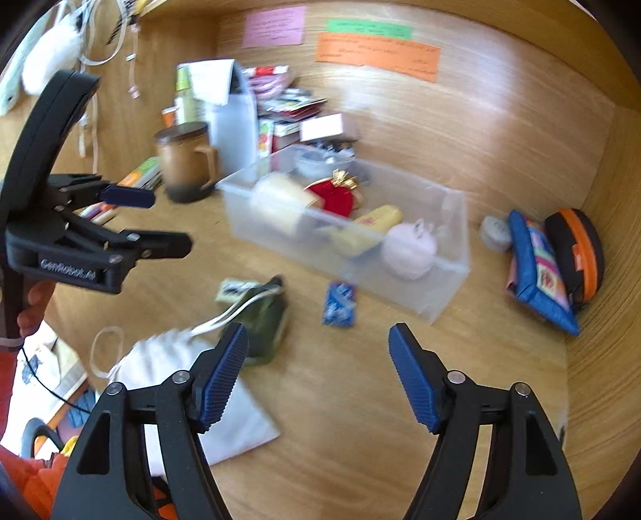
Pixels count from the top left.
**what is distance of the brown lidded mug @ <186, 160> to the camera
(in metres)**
0.297 metres

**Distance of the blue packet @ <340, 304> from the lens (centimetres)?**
22.8 centimetres

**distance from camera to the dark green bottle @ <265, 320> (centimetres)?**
17.0 centimetres

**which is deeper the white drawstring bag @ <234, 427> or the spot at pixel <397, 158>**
the spot at pixel <397, 158>

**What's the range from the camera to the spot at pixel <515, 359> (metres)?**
0.193 metres

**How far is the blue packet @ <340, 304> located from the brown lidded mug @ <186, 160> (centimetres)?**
28.7 centimetres

